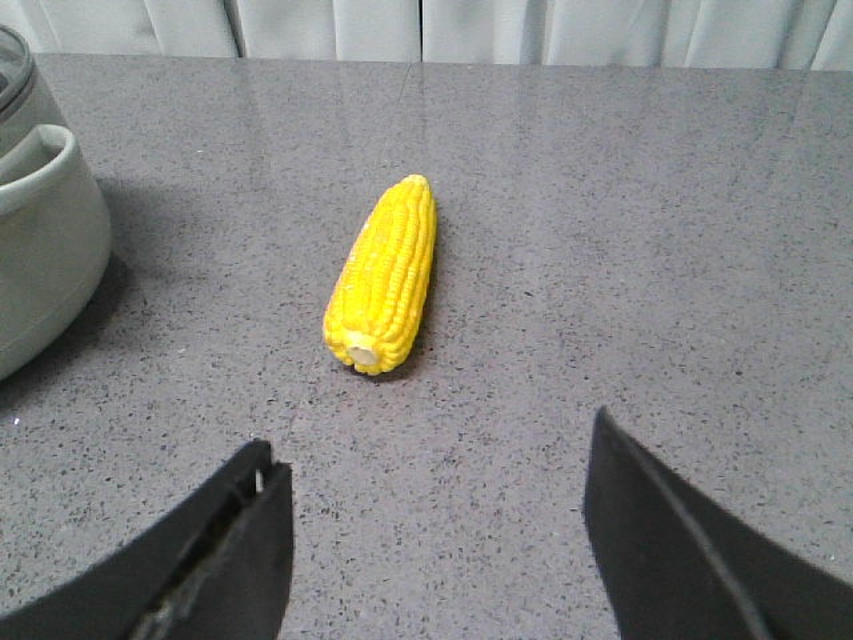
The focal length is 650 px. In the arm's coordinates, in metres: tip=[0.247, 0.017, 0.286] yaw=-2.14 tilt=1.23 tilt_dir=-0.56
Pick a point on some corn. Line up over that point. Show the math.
Corn: pixel (383, 274)
Going straight down, the gripper lands: below the picture
Error right in the picture ≈ -0.030 m
Error up in the picture ≈ 0.224 m
Picture right, in the arm's axes = (cos(yaw), sin(yaw)) = (cos(-2.14), sin(-2.14)) = (-0.539, -0.842)
Picture up, in the arm's axes = (-sin(yaw), cos(yaw)) = (0.842, -0.539)
Move = error right × picture right + error up × picture up = -0.030 × (-0.539, -0.842) + 0.224 × (0.842, -0.539) = (0.205, -0.095) m
Goal = tip + move = (0.247, 0.017) + (0.205, -0.095) = (0.452, -0.078) m
Distance to move = √(0.205² + (-0.095)²) = 0.226 m
Lined up already (within 0.02 m)? 0.226 ≥ 0.02, so no
